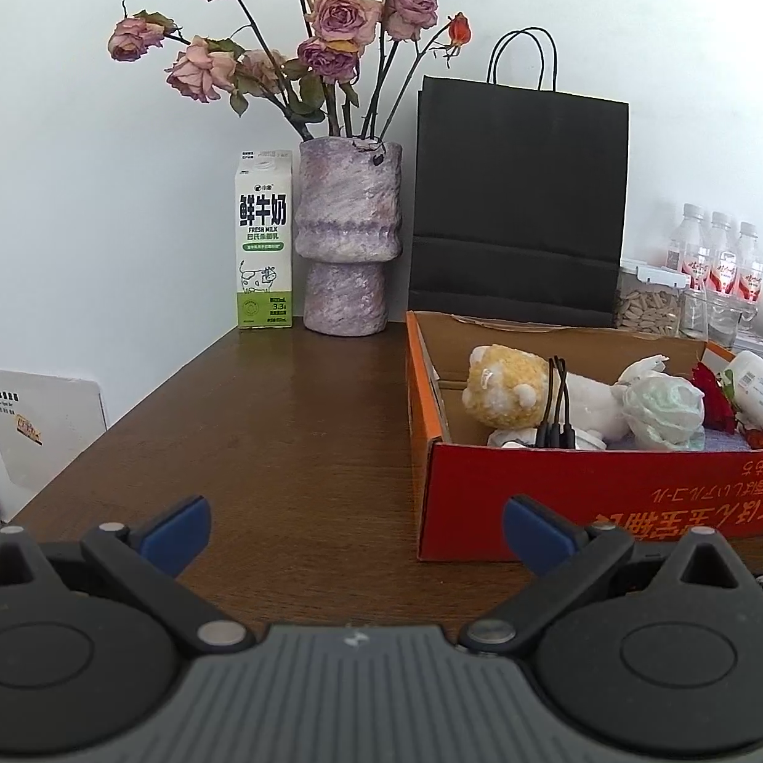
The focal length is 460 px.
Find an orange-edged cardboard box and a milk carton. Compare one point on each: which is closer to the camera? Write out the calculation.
Orange-edged cardboard box: pixel (657, 494), depth ≈ 19.1 cm
Milk carton: pixel (263, 180), depth ≈ 52.4 cm
Comparison: 19.1 < 52.4
Closer: orange-edged cardboard box
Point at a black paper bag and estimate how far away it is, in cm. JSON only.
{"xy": [520, 174], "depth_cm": 46.8}
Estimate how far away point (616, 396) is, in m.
0.298
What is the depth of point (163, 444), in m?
0.318
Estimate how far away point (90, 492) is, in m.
0.257
